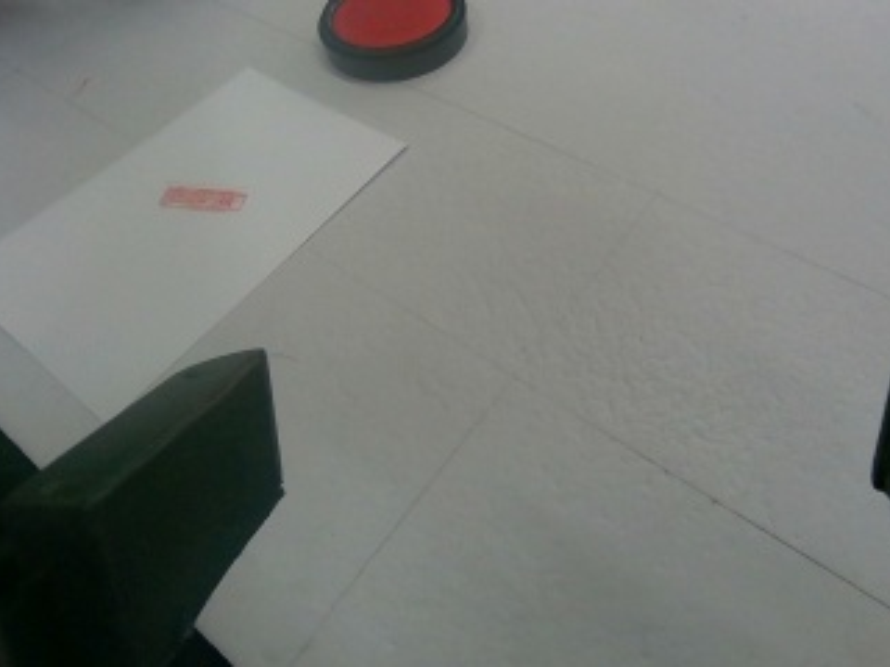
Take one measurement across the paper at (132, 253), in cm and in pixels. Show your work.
Physical size: about 14.7 cm
Edge pixels: (29, 352), (299, 96)
Size in the image = sqrt((299 - 29)^2 + (352 - 96)^2) = 372 px
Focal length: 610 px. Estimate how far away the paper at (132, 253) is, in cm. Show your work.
Distance from the camera = focal length * physical size / size in the image = 610 * 14.7 / 372 = 24.1 cm
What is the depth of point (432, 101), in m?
0.262
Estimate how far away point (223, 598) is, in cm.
16.3
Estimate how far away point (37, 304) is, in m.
0.219
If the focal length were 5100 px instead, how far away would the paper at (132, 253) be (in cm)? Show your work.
Distance from the camera = focal length * physical size / size in the image = 5100 * 14.7 / 372 = 201.5 cm
